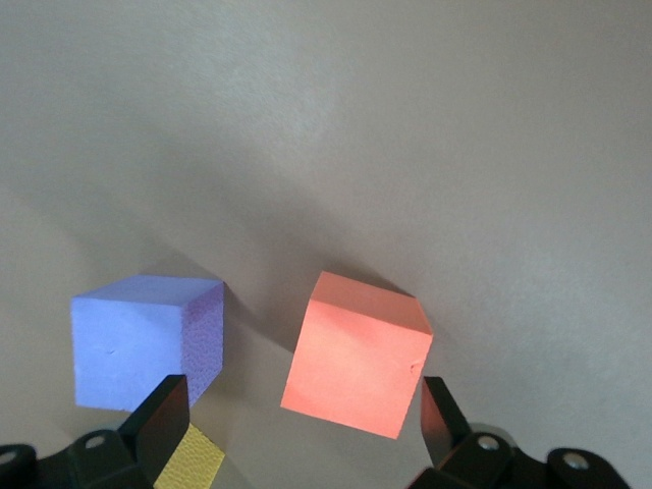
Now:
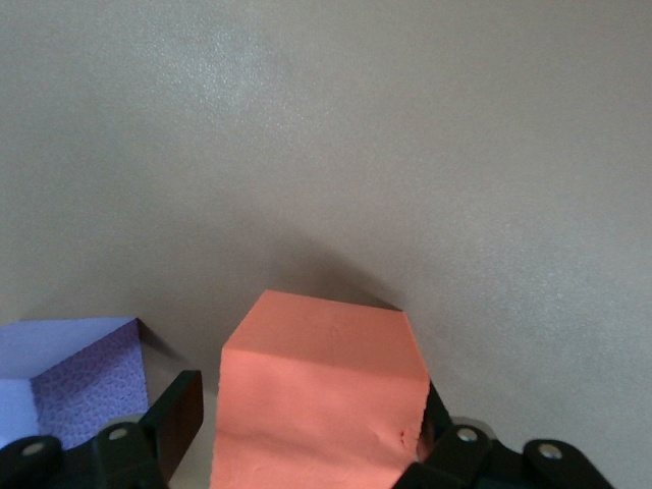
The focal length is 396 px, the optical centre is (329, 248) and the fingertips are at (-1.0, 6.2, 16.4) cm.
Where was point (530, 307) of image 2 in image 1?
[501, 303]
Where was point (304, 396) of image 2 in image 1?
[355, 334]
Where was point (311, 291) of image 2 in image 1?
[353, 276]
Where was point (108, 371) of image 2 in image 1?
[208, 313]
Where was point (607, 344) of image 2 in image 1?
[552, 334]
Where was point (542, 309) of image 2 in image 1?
[509, 305]
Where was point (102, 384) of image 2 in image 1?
[205, 321]
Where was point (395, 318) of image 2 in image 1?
[410, 300]
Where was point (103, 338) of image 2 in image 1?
[209, 290]
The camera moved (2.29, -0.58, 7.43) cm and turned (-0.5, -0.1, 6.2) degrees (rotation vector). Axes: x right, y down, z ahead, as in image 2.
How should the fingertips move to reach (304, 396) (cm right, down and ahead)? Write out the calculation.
Same point in image 1: (355, 334)
Lens distortion: small
With the camera's turn undone = (355, 334) rotated by (0.5, 0.1, -6.2) degrees = (365, 327)
Disparity in y = 327 − 396 = -69 px
Pixels from centre = 327 − 248 = 79 px
Depth = (focal length × move down − pixels from centre × move ahead) / disparity = (396 × (-0.58) − 79 × 7.43) / (-69) = (-229.68 − 586.97) / (-69) = -816.65 / (-69) = 11.8 cm
Right of the camera = (x − centre x) × depth / focal length = (304 − 329) × 11.8 / 396 = -0.7 cm
Down from the camera = (y − centre y) × depth / focal length = (396 − 248) × 11.8 / 396 = 4.4 cm
Offset = (right, down, depth) − fingertips = (-0.7, 4.4, 11.8) − (-1.0, 6.2, 16.4) = (0.3, -1.8, -4.6) cm
Between the fingers? no
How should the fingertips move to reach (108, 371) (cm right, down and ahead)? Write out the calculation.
Same point in image 1: (208, 313)
Lens distortion: small
With the camera's turn undone = (208, 313) rotated by (0.5, 0.1, -6.2) degrees = (216, 322)
Disparity in x = 216 − 108 = 108 px
Pixels from centre = 216 − 329 = -113 px
Depth = (focal length × move right − pixels from centre × move ahead) / disparity = (396 × 2.29 − (-113) × 7.43) / 108 = (906.84 − (-839.59)) / 108 = 1746.43 / 108 = 16.2 cm
Right of the camera = (x − centre x) × depth / focal length = (108 − 329) × 16.2 / 396 = -9.0 cm
Down from the camera = (y − centre y) × depth / focal length = (371 − 248) × 16.2 / 396 = 5.0 cm
Offset = (right, down, depth) − fingertips = (-9.0, 5.0, 16.2) − (-1.0, 6.2, 16.4) = (-8.0, -1.2, -0.2) cm
Between the fingers? no
